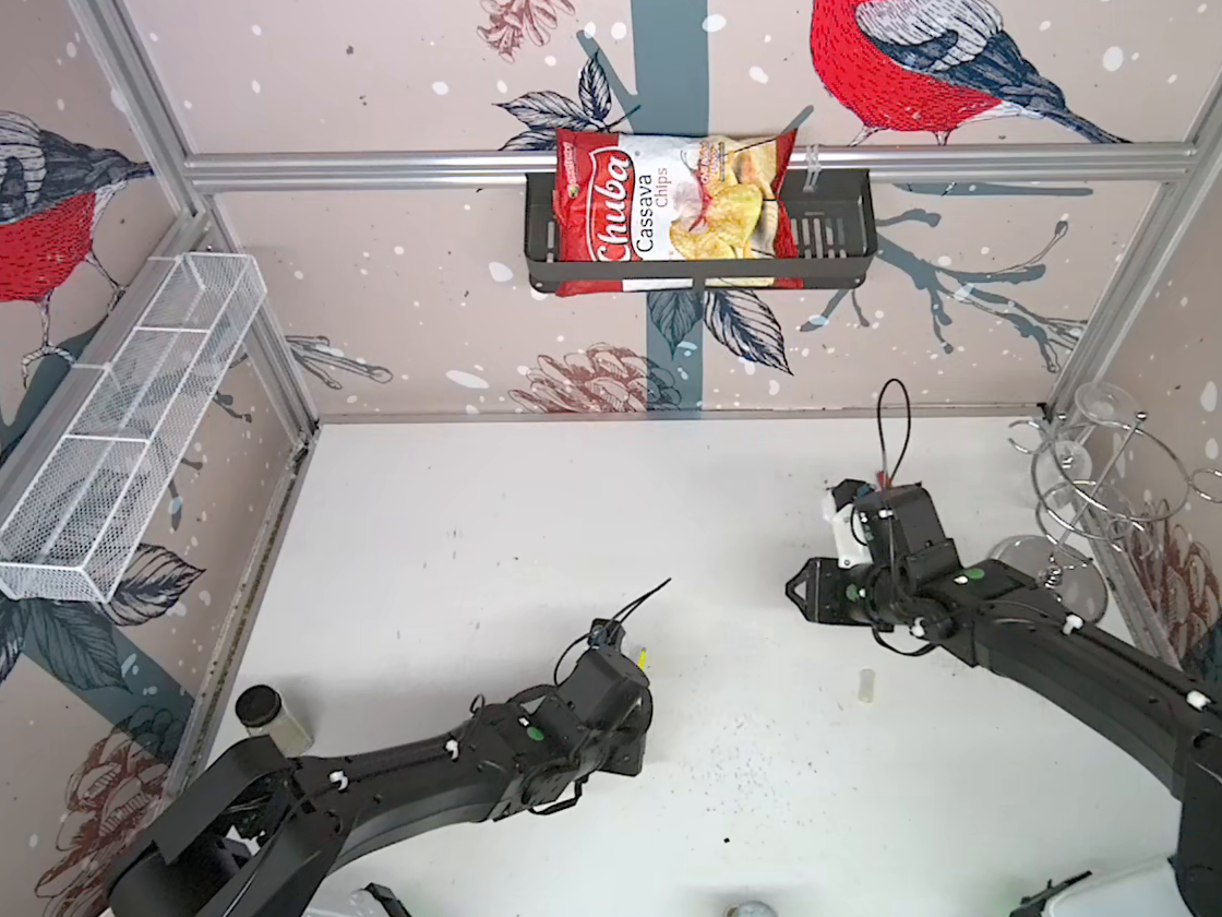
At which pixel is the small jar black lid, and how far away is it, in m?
(260, 705), 0.844 m
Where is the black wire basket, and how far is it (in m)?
(838, 224), 0.963 m
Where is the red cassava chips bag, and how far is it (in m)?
(633, 211), 0.898 m
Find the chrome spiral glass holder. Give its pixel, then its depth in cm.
(1103, 474), 116.2 cm
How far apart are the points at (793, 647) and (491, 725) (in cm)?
46.5
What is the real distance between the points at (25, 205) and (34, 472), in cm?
25.9
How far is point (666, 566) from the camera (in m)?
1.059
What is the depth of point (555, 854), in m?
0.833
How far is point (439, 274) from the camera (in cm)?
108.5
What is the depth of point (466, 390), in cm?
123.9
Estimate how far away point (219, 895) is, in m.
0.427
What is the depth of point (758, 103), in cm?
92.4
